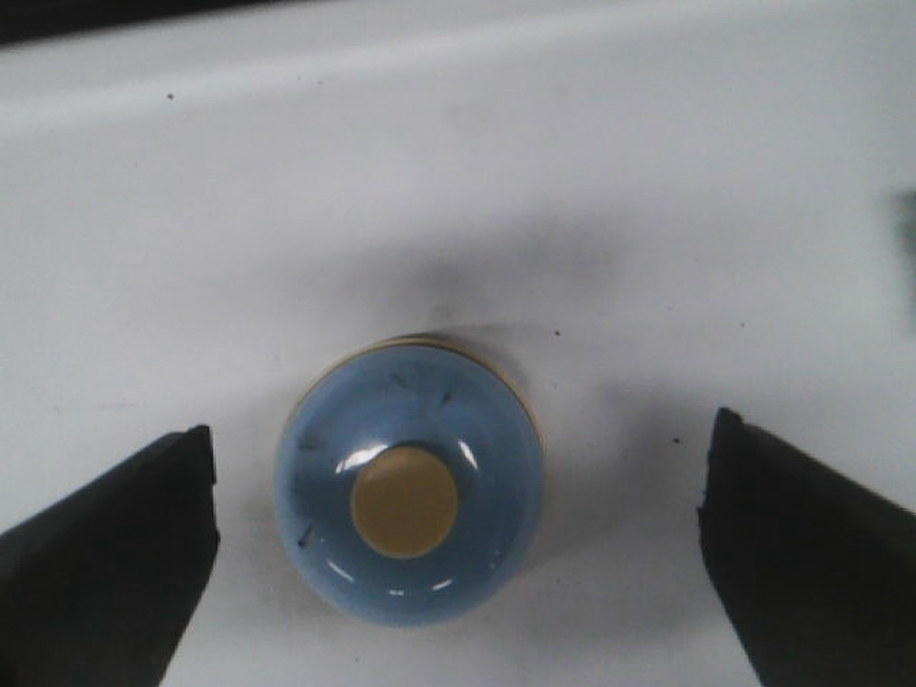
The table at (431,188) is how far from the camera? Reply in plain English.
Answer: Its depth is about 181 millimeters.
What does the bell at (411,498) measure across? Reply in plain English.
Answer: About 56 millimeters.
